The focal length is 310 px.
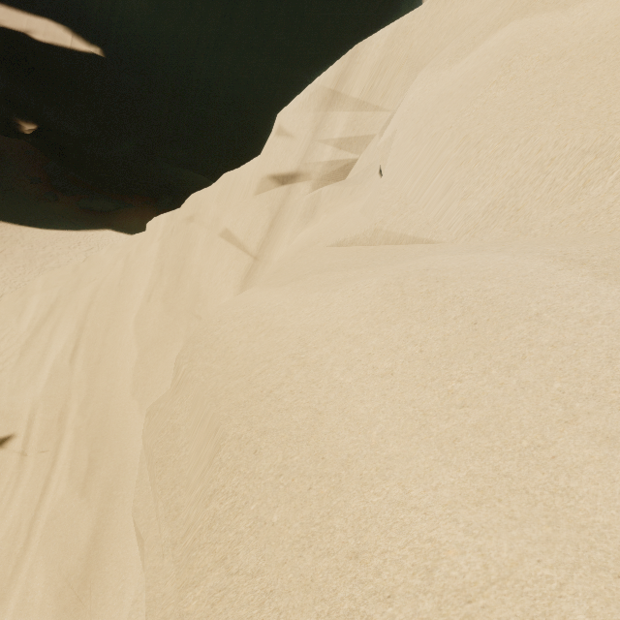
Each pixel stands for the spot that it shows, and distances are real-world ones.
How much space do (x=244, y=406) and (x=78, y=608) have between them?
6814 millimetres

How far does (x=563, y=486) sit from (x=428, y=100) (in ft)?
11.7

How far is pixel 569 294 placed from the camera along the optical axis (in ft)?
3.77

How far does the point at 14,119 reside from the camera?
23531 mm

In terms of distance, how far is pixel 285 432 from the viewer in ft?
4.15

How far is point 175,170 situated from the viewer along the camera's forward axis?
33.2m

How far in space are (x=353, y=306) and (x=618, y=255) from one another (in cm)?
110

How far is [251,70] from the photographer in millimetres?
30109

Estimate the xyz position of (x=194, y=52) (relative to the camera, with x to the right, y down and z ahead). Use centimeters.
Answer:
(-993, -2206, 2659)

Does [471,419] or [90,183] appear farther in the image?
[90,183]

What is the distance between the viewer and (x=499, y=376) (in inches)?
41.2

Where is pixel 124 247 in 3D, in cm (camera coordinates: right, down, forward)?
(-711, -240, 1188)

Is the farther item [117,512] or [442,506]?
[117,512]

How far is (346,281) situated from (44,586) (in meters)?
7.89

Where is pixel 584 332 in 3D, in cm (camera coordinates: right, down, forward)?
(91, 8, 102)

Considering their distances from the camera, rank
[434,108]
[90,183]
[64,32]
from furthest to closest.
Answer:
1. [90,183]
2. [64,32]
3. [434,108]

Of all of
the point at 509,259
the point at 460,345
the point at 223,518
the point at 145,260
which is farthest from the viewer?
the point at 145,260

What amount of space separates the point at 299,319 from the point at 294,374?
550mm

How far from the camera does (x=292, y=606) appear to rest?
3.14 ft

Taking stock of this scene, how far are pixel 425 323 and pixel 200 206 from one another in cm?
815

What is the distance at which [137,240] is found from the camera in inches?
465

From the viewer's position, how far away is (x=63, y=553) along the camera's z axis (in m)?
5.52
